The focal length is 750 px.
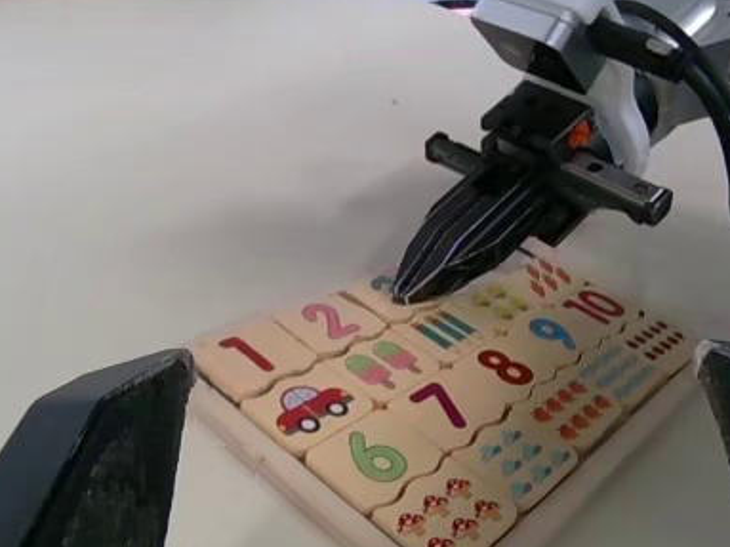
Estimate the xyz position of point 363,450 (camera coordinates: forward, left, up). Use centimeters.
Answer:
(22.9, 0.0, -5.4)

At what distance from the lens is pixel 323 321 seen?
0.929 feet

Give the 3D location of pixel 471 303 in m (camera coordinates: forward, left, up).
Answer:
(0.311, -0.045, -0.012)

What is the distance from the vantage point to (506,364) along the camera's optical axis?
279 mm

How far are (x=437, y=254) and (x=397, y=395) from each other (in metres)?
0.069

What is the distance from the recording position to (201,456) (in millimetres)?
222

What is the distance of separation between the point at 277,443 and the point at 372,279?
0.340 feet

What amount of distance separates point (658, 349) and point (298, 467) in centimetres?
16.8

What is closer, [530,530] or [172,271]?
[530,530]

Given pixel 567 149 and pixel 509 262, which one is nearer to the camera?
pixel 567 149

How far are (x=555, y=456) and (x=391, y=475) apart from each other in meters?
0.058

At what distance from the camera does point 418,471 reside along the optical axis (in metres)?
0.225

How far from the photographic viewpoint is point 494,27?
0.883 ft

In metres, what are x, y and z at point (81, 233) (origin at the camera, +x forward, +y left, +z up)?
(0.319, 0.119, 0.017)

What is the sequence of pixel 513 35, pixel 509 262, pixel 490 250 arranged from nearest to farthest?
pixel 513 35 < pixel 490 250 < pixel 509 262

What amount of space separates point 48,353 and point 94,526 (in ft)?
0.648

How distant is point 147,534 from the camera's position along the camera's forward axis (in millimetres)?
83

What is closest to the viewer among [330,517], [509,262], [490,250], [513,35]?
[330,517]

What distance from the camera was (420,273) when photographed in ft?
0.985

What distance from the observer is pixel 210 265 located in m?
0.314

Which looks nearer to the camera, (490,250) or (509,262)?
(490,250)

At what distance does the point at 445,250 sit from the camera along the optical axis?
299 mm
